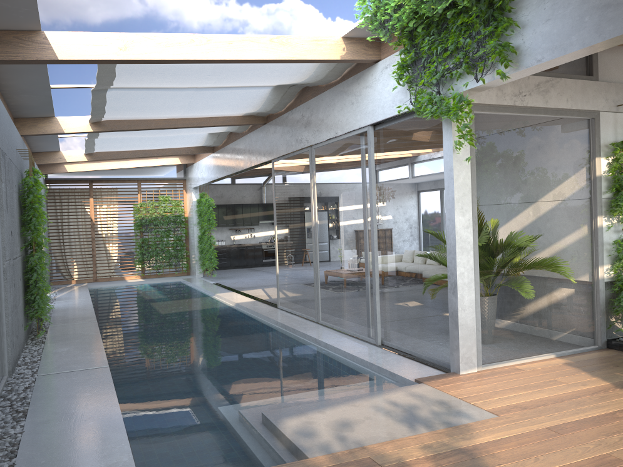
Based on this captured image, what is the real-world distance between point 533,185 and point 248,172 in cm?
1342

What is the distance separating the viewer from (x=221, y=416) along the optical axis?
4.75 metres

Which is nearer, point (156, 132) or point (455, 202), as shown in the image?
point (455, 202)

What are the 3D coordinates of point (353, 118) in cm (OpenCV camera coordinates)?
(54, -149, 719)

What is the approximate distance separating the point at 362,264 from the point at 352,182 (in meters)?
1.09

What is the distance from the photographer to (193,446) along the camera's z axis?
412 centimetres

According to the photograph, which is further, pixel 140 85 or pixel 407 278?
pixel 140 85

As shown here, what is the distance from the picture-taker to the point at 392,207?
6.60 metres

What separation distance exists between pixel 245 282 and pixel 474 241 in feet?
33.1

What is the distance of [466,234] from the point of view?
214 inches

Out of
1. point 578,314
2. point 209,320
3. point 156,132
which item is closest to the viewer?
point 578,314

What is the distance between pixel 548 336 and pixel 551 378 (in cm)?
86

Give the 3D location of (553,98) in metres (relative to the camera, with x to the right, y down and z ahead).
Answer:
(2.56, -1.43, 5.88)

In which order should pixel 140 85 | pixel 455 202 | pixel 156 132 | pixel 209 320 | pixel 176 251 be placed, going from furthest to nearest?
pixel 176 251, pixel 156 132, pixel 209 320, pixel 140 85, pixel 455 202

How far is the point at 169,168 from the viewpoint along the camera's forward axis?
17554 mm

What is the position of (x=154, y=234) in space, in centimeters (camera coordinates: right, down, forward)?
(-487, 3, 1718)

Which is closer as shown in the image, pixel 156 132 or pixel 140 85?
pixel 140 85

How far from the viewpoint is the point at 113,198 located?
17.4 metres

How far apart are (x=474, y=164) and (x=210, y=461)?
143 inches

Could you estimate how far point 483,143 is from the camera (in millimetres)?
5589

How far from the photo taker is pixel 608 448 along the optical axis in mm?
3613

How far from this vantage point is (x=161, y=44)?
554 cm

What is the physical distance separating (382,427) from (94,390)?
292cm
